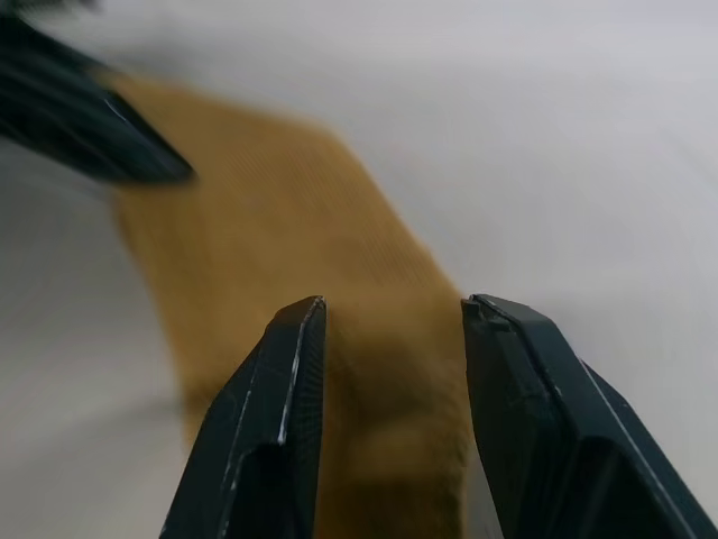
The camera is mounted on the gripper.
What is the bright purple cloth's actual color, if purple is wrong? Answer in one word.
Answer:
Mustard.
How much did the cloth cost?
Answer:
Can't tell from the photo.
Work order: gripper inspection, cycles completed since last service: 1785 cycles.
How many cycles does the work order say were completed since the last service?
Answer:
The work order says 1785 cycles were completed.
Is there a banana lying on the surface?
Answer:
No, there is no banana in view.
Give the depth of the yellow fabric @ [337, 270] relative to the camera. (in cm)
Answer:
11.8 cm
